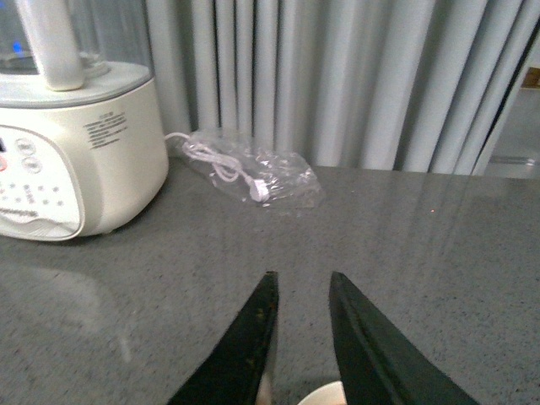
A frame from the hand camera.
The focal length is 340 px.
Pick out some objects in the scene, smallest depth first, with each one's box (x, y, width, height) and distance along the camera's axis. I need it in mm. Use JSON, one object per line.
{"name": "white round object", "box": [0, 79, 168, 162], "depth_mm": 326}
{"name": "white kitchen appliance", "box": [0, 0, 168, 240], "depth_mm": 331}
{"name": "white cable in plastic bag", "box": [165, 129, 158, 79], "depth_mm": 530}

